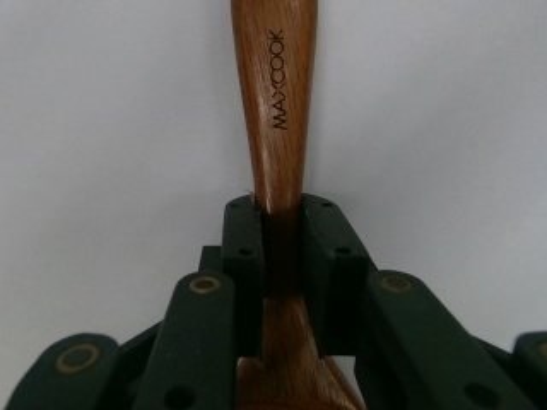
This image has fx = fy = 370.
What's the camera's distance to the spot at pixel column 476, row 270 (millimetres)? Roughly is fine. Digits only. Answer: 121
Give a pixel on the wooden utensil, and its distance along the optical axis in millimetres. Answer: column 274, row 111, 89 mm
